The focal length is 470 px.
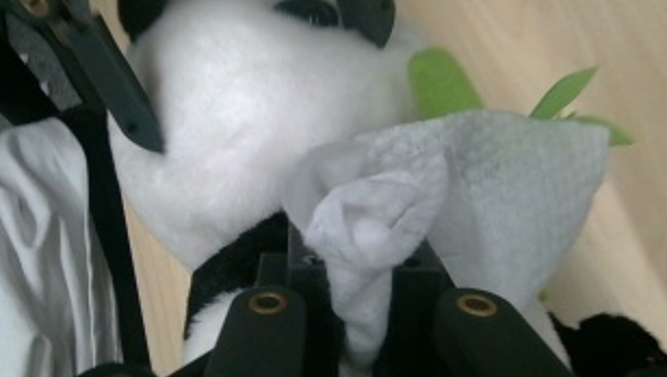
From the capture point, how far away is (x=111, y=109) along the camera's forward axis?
0.399ft

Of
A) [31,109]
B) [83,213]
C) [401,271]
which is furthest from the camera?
[31,109]

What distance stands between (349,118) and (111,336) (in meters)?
0.269

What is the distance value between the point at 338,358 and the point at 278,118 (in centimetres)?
7.0

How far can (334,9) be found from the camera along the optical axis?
0.153 m

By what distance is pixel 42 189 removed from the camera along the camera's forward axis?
1.061 feet

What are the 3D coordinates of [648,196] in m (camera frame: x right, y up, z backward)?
(0.149, -0.004, -0.235)

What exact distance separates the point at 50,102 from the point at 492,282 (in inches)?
22.40

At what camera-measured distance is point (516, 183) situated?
9.0 cm

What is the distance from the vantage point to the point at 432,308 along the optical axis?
8.0cm

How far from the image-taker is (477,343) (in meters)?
0.062

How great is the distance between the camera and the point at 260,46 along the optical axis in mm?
134

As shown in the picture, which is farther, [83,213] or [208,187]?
[83,213]

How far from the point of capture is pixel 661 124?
0.802ft

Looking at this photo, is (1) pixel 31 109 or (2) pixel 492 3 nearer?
(2) pixel 492 3

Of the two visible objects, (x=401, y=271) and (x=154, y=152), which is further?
(x=154, y=152)

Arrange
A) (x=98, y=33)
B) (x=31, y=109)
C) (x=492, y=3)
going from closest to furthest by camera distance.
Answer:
(x=98, y=33) → (x=492, y=3) → (x=31, y=109)

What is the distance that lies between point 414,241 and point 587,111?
0.690 ft

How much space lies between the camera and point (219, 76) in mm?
131

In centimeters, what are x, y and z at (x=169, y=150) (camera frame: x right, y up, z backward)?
(-4.8, 1.1, -13.3)

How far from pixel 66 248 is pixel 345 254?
300mm

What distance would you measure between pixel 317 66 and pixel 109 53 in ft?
0.183

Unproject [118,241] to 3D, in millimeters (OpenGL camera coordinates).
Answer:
(-161, -40, -339)
